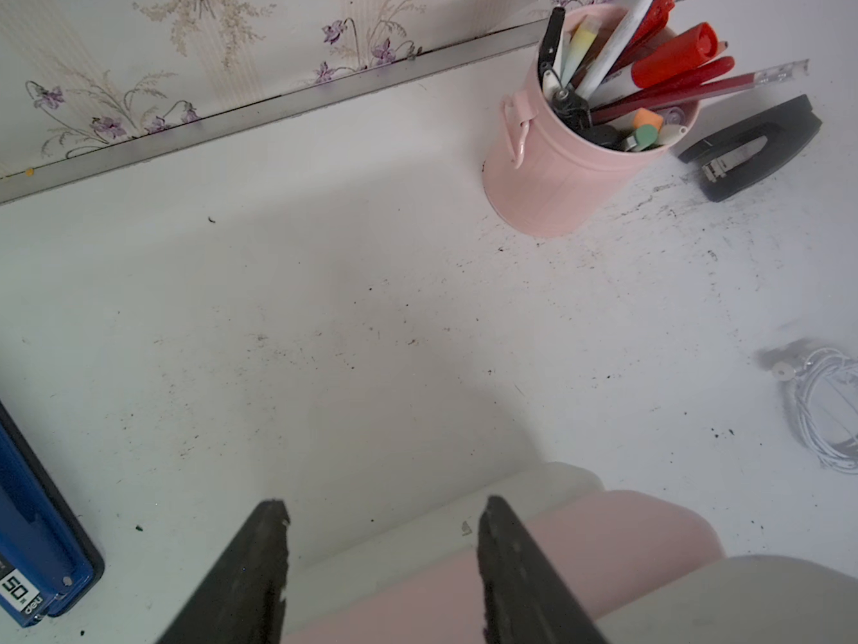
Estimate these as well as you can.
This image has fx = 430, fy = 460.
[request] The pink cup seen at column 551, row 176 sits on which side of the fingers, left or right?
[reply] Right!
[request] How far are you from the black stapler seen at column 787, row 125? Measure from the fingertips. Report lengths in cm. Round it.
[reply] The gap is 43 cm.
[request] With 30 cm more along my pointing direction, would I still be short of the pink cup seen at column 551, row 176? Write 1 for yes and 0 for no.
[reply] 0
